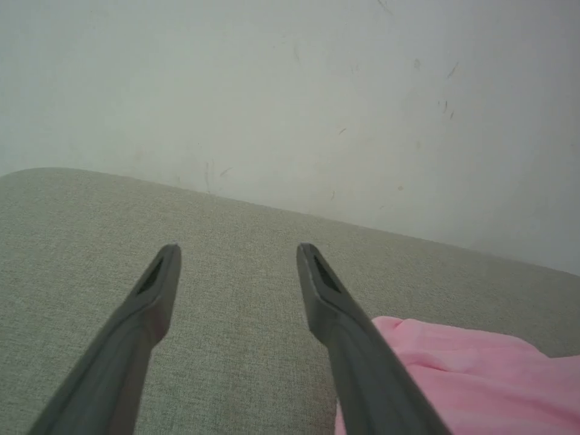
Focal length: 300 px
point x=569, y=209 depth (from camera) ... 67.6 centimetres
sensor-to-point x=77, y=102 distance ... 50.1 centimetres
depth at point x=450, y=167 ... 61.1 centimetres
